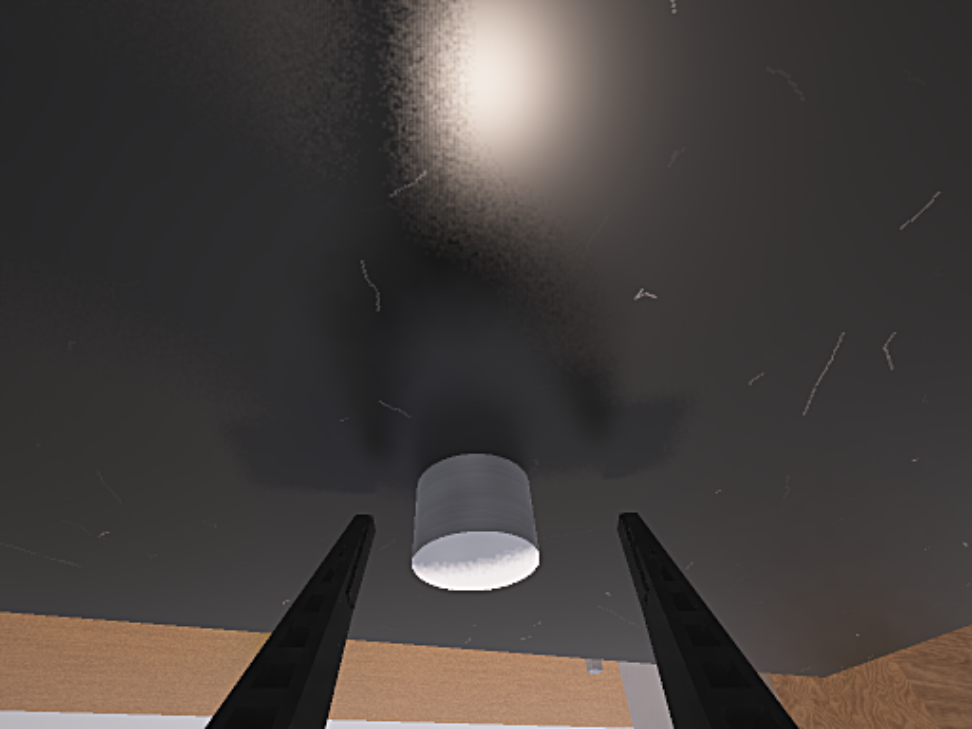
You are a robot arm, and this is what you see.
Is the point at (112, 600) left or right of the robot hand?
Left
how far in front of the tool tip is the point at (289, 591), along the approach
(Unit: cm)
~2.7 centimetres
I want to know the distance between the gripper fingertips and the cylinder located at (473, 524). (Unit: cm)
~1.9 centimetres
